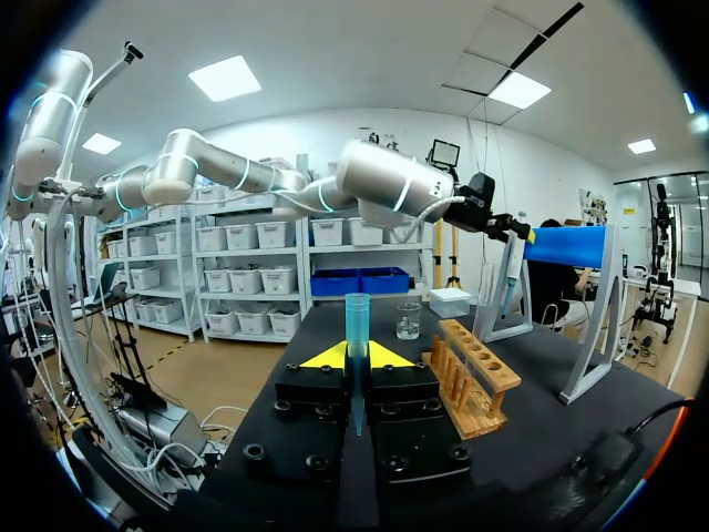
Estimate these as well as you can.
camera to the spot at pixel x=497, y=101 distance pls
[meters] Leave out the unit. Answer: 1.93
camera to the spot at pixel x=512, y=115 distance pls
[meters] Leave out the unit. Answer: 2.16
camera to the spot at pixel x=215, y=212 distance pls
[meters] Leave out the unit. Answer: 1.94
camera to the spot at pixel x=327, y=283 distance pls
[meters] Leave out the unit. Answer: 1.96
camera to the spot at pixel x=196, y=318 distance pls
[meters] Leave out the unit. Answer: 2.20
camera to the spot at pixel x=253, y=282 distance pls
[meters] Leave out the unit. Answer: 1.98
